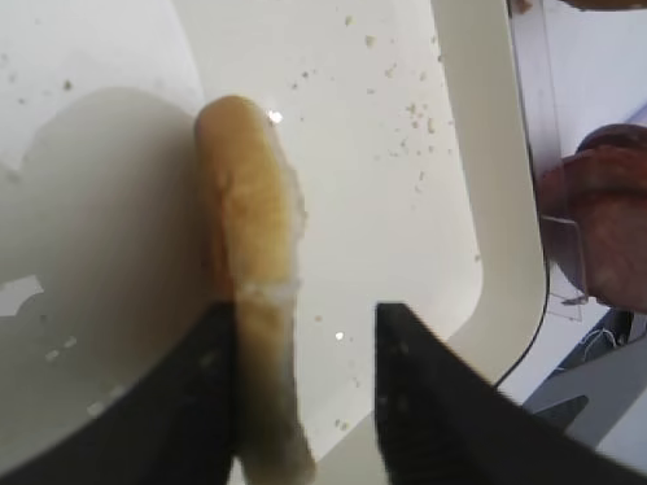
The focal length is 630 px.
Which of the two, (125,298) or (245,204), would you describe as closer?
(245,204)

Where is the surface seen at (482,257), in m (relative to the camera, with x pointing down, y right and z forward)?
(0.006, 0.066, 0.266)

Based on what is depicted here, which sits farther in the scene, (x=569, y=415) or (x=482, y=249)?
(x=569, y=415)

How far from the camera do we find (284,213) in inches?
4.74

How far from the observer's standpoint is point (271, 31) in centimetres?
17.8

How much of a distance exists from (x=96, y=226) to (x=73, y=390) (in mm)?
43

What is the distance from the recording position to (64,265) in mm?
154

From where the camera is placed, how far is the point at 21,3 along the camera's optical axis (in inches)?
5.33

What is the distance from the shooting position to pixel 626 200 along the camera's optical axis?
236 millimetres

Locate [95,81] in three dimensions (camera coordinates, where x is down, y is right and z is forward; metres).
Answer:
(-0.039, -0.055, 0.149)

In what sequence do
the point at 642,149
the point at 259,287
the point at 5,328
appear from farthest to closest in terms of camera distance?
the point at 642,149
the point at 5,328
the point at 259,287

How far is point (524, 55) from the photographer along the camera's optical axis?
0.712 feet

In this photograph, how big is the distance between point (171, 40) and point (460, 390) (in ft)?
0.382

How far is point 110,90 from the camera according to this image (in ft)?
0.498

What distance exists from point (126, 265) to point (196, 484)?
9.3cm

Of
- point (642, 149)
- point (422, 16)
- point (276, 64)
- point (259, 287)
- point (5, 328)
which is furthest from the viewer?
point (642, 149)

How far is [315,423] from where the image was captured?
0.732 feet

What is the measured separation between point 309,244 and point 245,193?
0.285 feet

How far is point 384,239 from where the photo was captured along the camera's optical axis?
0.741ft

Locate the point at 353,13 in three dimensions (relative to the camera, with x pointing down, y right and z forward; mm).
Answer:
(-71, 9, 195)

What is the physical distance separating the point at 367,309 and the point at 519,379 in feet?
0.395

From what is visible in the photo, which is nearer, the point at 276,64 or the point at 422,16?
the point at 276,64

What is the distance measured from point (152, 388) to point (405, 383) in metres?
0.037
